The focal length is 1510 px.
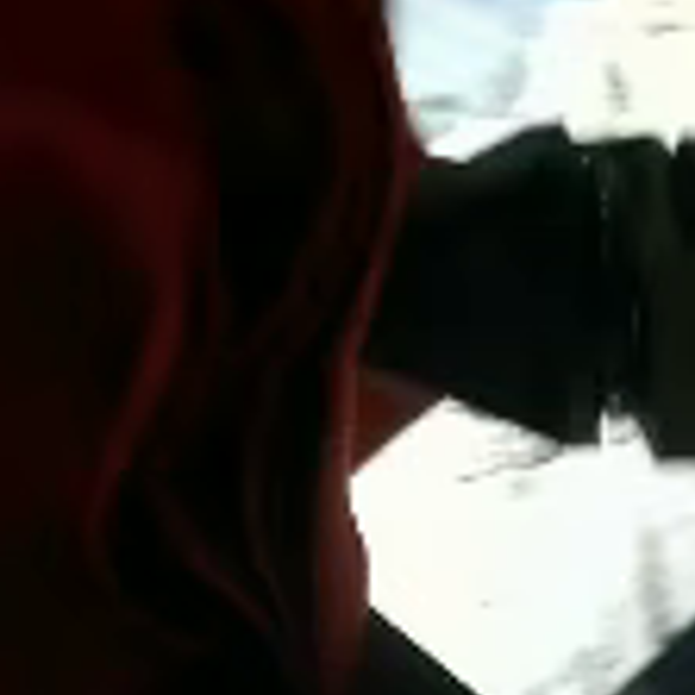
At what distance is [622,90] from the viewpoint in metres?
0.687

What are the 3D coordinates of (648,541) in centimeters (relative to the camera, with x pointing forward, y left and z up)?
(61.9, -12.3, -7.9)

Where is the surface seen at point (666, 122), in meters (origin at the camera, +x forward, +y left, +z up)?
(0.704, -0.147, 0.104)

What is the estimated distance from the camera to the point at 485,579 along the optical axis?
1.802 feet

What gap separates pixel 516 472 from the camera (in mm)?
574

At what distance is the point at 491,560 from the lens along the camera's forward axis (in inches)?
21.82

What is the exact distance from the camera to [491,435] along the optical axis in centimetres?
57.0

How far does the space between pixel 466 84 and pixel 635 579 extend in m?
0.211

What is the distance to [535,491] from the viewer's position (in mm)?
579

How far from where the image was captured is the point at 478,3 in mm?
632

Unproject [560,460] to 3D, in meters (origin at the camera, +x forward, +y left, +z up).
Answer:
(0.592, -0.083, -0.044)

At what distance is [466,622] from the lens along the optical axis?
21.14 inches

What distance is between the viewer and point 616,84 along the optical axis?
0.685 meters

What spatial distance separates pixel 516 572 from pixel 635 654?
0.072 m

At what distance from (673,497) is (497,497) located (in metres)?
0.109
